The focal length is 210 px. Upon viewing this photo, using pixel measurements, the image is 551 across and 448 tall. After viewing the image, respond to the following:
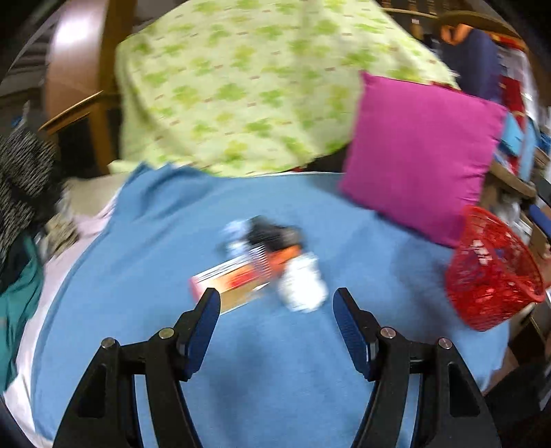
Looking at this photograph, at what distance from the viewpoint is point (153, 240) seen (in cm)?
39.9

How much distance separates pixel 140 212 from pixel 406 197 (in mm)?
665

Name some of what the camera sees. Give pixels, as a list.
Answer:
- wooden post (74, 45)

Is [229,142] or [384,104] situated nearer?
[384,104]

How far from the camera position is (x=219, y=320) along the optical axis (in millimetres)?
258

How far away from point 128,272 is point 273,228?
0.282m

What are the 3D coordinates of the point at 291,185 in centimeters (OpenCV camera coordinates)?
(4.9, -15.8, 64.2)

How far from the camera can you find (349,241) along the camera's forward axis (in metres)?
0.389

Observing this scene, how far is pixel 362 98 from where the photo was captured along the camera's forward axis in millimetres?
429

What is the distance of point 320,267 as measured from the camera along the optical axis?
0.332 m

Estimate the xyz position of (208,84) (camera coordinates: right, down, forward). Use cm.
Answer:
(-29.8, -67.3, 72.8)

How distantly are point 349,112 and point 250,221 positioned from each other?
0.601m

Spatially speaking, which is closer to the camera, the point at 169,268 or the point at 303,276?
the point at 303,276

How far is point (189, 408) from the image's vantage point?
16.2 centimetres

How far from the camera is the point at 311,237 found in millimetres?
401

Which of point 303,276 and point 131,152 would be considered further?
point 131,152

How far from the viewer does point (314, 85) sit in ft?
2.218

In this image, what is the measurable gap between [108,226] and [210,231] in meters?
0.331
